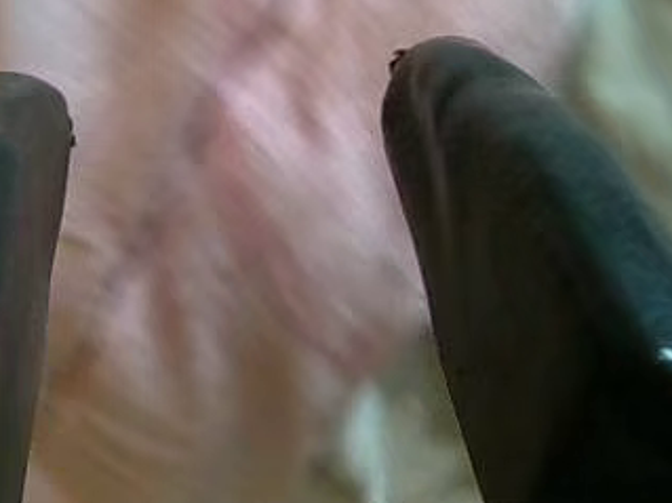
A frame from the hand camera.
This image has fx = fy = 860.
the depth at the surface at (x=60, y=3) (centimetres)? 14 cm.
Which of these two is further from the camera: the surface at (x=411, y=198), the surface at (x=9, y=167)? The surface at (x=411, y=198).
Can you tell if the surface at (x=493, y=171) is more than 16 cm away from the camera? No.
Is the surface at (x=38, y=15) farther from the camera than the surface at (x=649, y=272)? Yes.
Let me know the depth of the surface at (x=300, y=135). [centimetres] 14 cm.
